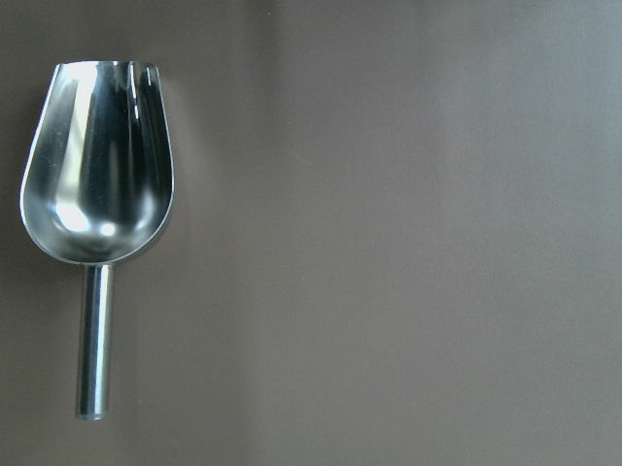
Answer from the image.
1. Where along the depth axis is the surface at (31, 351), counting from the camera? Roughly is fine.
33 centimeters
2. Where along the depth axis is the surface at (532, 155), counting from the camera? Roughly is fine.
33 centimeters
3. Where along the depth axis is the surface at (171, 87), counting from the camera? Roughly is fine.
32 centimeters
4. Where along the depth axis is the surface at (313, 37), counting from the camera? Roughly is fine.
32 centimeters
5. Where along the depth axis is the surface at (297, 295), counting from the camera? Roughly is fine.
33 centimeters
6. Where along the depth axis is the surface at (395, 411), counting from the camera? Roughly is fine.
33 centimeters
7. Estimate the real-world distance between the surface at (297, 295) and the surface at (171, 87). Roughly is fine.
18 centimeters
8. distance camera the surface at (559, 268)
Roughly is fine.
33 centimeters
